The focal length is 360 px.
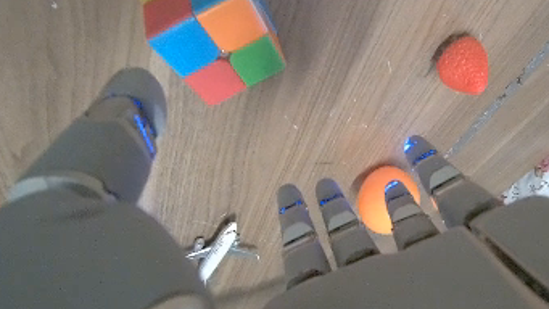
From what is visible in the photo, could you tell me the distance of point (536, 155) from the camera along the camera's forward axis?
52.7 cm

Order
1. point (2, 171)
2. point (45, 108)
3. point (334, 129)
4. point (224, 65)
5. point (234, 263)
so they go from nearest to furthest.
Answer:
point (224, 65) < point (45, 108) < point (2, 171) < point (334, 129) < point (234, 263)

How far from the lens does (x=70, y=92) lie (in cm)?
25.6

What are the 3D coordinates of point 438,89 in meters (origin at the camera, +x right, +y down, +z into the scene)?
(0.163, -0.060, 0.334)

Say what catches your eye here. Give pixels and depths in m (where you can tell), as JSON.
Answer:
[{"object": "white toy airplane", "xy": [218, 250], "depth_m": 0.436}, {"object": "small red ball", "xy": [461, 63], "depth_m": 0.268}, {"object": "orange", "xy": [379, 193]}]

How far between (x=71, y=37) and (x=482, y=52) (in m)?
0.278

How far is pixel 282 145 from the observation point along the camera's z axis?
1.131 feet

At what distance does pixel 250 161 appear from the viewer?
1.158 feet

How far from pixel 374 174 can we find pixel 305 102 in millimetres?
149

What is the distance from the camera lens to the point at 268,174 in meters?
0.378

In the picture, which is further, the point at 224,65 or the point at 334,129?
the point at 334,129

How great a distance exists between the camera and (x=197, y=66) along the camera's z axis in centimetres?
19.3

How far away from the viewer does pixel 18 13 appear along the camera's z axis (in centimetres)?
21.4

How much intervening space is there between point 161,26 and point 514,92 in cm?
37.4

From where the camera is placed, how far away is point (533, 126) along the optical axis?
446mm

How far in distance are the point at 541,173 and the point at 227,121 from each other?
573 millimetres

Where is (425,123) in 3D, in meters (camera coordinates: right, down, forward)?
(0.167, -0.032, 0.373)

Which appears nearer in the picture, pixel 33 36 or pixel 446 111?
pixel 33 36
